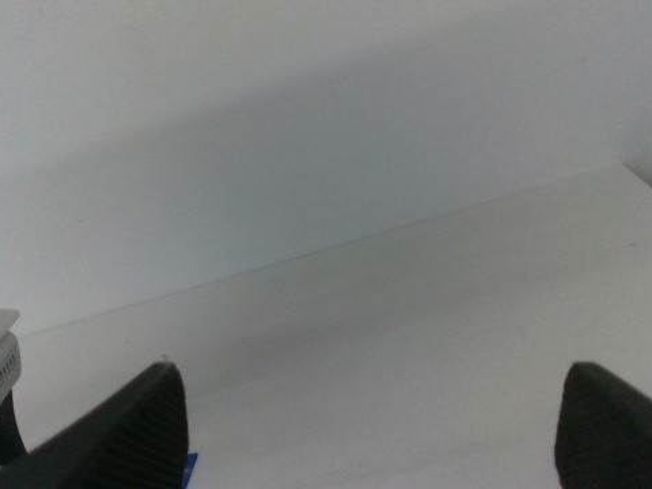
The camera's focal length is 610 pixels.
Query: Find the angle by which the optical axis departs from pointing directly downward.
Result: around 67°
